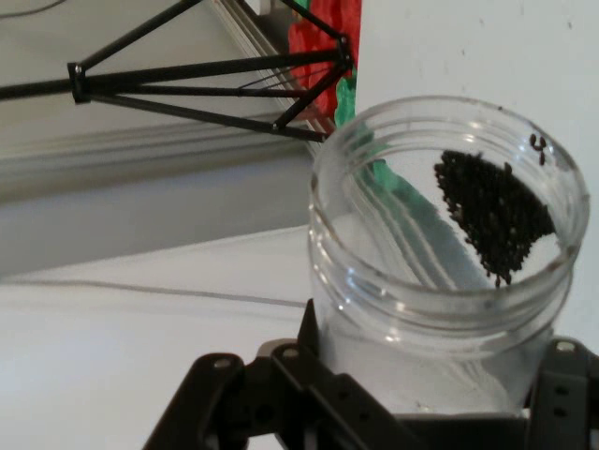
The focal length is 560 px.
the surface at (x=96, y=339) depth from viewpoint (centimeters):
79.5
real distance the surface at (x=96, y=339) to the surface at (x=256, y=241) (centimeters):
29.7
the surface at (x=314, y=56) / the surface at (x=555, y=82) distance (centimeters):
55.2
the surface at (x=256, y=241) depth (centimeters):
95.9
